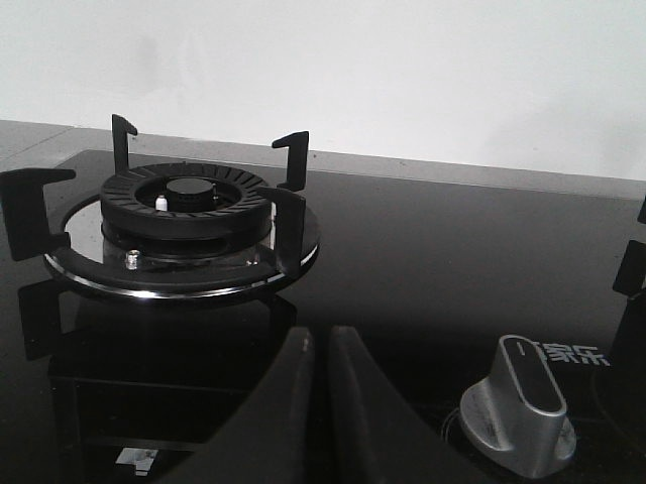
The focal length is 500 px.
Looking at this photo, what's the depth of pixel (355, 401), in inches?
About 3.0 in

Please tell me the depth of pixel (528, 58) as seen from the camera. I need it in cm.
About 54.8 cm

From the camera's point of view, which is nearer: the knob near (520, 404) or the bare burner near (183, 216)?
The knob

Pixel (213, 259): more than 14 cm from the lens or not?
Yes

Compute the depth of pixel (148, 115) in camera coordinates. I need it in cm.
About 57.9 cm

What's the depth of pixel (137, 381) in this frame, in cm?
About 21.4 cm

